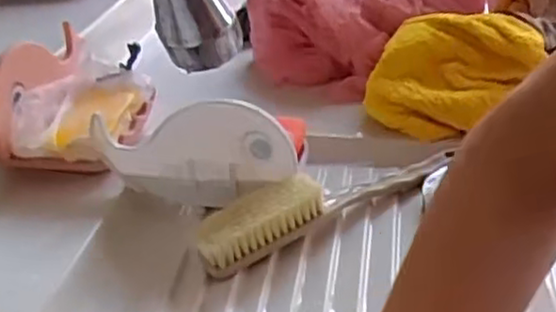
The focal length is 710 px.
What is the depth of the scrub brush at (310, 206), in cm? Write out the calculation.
Opposite edges: (204, 270), (452, 150)
Actual size across the line of sight: about 19.9 cm
Size in the image = sqrt((452 - 204)^2 + (270 - 150)^2) = 276 px
Distance from the camera = focal length * actual size / size in the image = 710 * 19.9 / 276 = 51.2 cm
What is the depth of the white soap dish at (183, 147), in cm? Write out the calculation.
Opposite edges: (109, 167), (295, 140)
Actual size across the line of sight: about 13.3 cm
Size in the image = sqrt((295 - 109)^2 + (167 - 140)^2) = 188 px
Distance from the camera = focal length * actual size / size in the image = 710 * 13.3 / 188 = 50.2 cm
